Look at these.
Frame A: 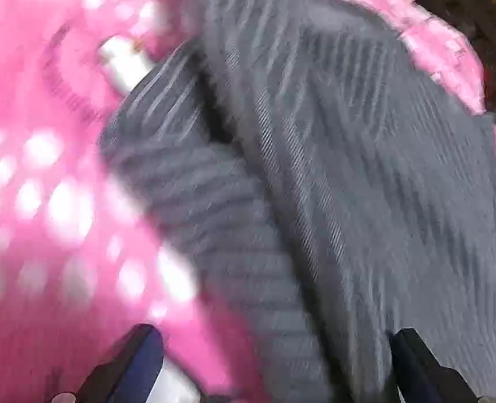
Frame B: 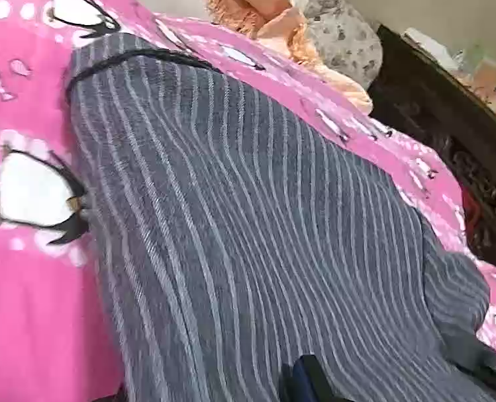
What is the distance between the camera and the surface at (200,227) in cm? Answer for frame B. The surface at (200,227) sits about 13.8 centimeters away.
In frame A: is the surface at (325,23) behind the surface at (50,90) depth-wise yes
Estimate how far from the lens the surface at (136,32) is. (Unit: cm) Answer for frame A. Around 16.6 centimeters.
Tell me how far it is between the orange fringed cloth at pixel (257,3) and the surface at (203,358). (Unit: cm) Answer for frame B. Looks like 73.2 centimeters.
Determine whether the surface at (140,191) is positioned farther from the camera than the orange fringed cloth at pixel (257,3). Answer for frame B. no
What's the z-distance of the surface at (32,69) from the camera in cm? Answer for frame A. About 12.8 centimeters.
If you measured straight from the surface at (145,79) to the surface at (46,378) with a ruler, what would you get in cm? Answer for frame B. About 15.1 centimeters, straight-line.
